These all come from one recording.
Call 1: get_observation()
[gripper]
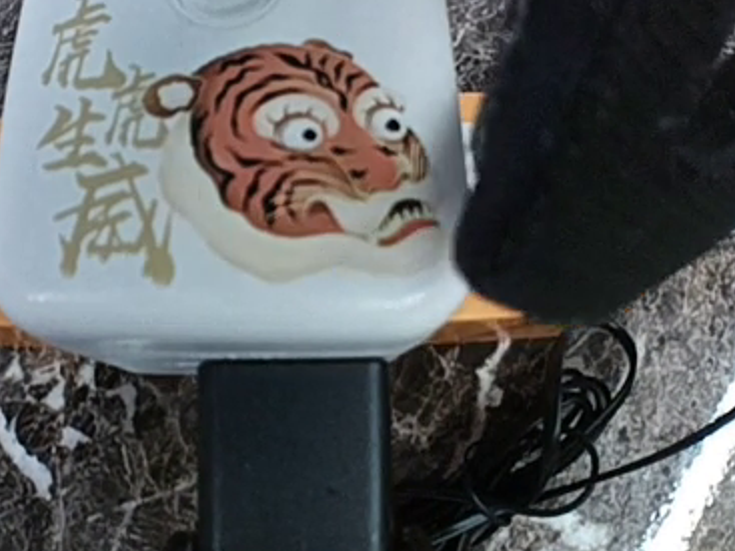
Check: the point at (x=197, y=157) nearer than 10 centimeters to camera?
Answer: yes
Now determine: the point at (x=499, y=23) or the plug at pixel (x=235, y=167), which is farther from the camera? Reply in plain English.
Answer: The point at (x=499, y=23), by depth.
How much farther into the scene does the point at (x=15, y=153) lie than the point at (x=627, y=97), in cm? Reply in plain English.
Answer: Estimated 3.5 centimeters.
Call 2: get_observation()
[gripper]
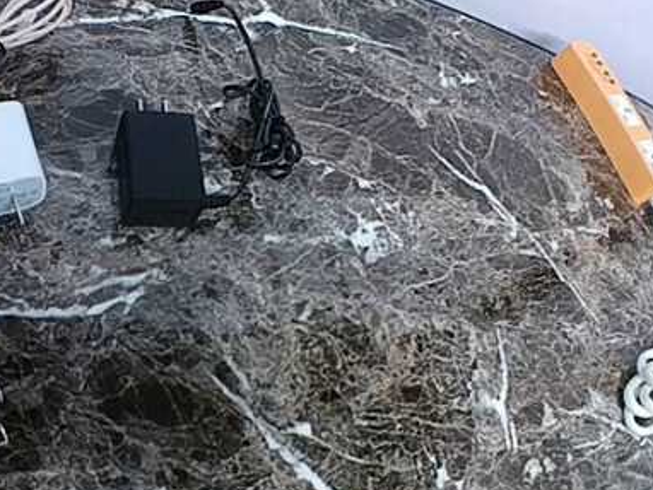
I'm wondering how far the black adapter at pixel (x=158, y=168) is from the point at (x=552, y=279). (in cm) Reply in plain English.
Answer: About 26.7 centimeters.
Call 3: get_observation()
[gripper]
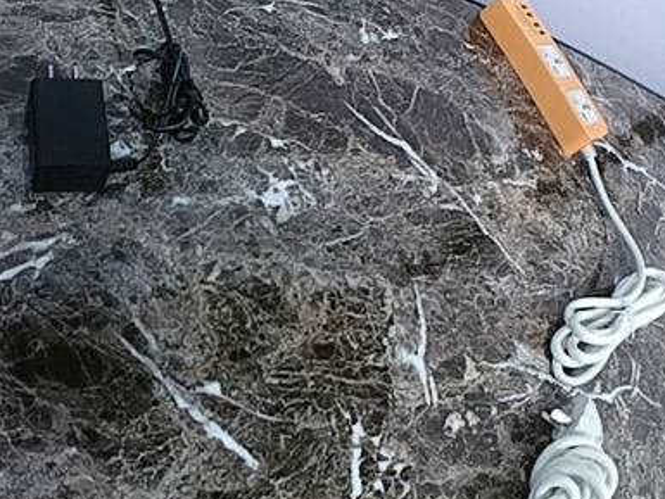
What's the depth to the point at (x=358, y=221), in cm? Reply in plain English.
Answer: About 34.1 centimeters from the camera.
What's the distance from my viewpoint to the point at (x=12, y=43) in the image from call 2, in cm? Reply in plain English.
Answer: Approximately 25.4 centimeters.
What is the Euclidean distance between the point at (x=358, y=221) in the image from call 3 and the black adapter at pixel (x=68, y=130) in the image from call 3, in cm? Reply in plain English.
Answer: The distance is about 16.9 centimeters.
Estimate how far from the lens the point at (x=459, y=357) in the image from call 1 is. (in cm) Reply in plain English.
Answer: Close to 16.0 centimeters.
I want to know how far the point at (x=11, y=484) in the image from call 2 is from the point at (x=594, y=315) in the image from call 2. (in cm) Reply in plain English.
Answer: Somewhere around 36.9 centimeters.
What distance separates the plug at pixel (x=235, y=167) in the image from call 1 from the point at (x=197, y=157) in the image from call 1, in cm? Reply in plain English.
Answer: Approximately 0.4 centimeters.
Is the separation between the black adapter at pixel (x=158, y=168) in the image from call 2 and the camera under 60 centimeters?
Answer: yes
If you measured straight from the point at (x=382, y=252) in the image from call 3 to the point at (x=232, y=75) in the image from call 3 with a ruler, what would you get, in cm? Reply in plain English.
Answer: ~13.5 centimeters
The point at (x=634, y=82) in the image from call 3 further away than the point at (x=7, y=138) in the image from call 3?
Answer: yes
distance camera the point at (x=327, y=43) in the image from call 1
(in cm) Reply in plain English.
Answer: Depth: 7.8 centimeters.
